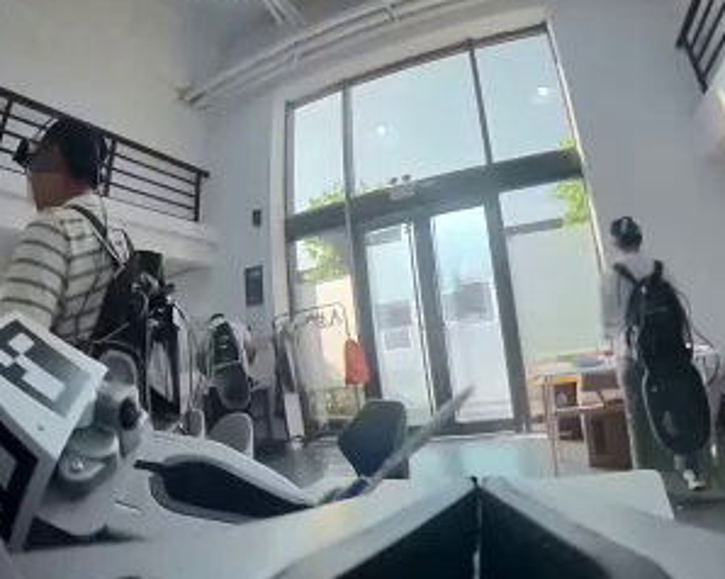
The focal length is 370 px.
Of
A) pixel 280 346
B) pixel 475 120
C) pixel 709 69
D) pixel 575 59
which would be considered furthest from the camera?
pixel 280 346

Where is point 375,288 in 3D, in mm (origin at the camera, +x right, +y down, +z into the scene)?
(142, -13, 4117)

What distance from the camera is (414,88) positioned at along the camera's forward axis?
161.27 inches

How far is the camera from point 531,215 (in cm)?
329.2

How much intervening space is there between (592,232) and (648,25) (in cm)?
238.2

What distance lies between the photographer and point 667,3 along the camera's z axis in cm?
237.8

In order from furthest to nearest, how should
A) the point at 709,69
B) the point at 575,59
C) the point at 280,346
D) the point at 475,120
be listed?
the point at 280,346 > the point at 475,120 > the point at 575,59 > the point at 709,69

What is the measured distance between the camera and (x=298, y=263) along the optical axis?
463.4cm

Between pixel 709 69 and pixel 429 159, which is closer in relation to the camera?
pixel 709 69

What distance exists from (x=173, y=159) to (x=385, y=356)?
367.6 centimetres

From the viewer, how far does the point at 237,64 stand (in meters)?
4.431

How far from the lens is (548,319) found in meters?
3.118

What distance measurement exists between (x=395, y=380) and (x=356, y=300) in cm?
97.6

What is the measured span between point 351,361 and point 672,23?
4.893m

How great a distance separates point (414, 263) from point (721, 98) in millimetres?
3258

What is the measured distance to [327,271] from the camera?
4.411 m

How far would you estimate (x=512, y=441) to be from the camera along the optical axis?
2953 mm

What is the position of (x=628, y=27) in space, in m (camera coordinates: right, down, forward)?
(2.497, -2.804, 2.616)

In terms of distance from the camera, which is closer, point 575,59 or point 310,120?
point 575,59

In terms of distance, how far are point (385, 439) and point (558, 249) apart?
2.645m

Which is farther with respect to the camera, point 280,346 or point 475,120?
point 280,346

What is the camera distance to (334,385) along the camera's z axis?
4170 millimetres

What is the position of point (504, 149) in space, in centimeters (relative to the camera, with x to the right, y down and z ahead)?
(141.0, -149.1, 347.9)
